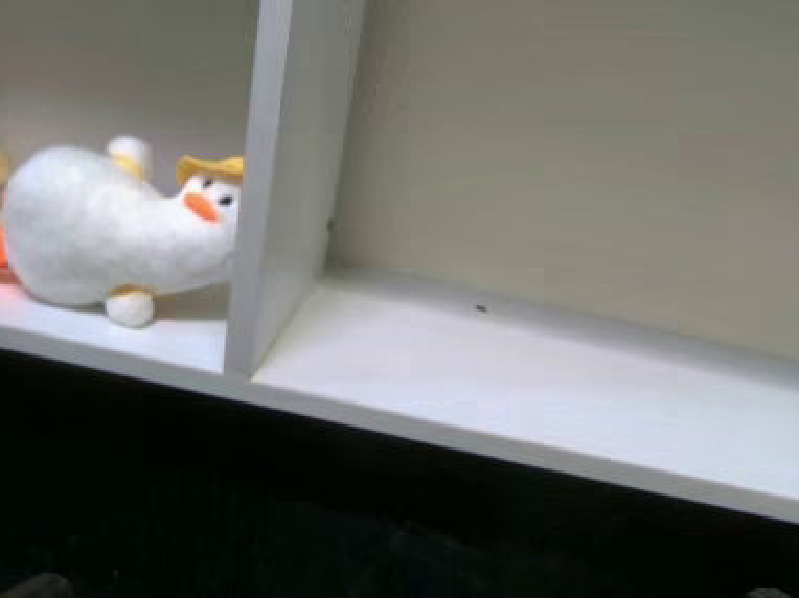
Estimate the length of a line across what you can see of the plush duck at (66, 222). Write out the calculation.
Real size ≈ 7.5 cm
Opposite edges: (52, 302), (79, 149)
Size in the image = sqrt((79 - 52)^2 + (302 - 149)^2) = 155 px
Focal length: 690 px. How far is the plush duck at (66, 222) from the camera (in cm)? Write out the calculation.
Distance from the camera = focal length * real size / size in the image = 690 * 7.5 / 155 = 33.4 cm
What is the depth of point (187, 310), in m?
0.360
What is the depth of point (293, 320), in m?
0.383
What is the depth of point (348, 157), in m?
0.447
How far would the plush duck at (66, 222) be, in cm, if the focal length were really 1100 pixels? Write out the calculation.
Distance from the camera = focal length * real size / size in the image = 1100 * 7.5 / 155 = 53.2 cm
